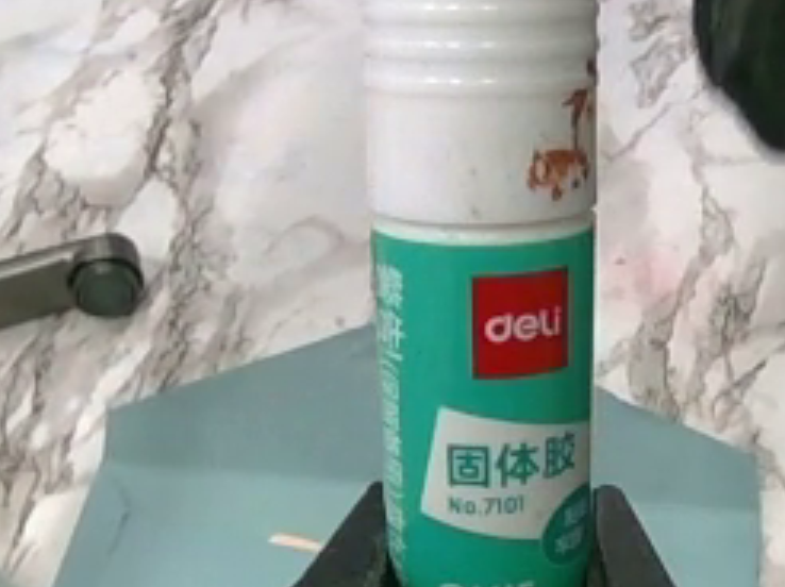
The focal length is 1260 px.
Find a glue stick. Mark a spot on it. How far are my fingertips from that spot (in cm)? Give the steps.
Where the fingertips would meet: pixel (502, 515), depth ≈ 14.9 cm
Glue stick: pixel (480, 46), depth ≈ 9.8 cm
Ahead = object depth − fingertip depth = 9.8 − 14.9 = -5.1 cm
Right of the fingertips ≈ 0.1 cm
Down from the fingertips ≈ -4.3 cm
Straight-line distance = √(ahead² + right² + down²) = √((-5.1)² + 0.1² + (-4.3)²) = 6.7 cm
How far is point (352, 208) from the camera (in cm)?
48.4
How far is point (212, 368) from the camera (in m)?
0.44
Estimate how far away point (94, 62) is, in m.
0.55
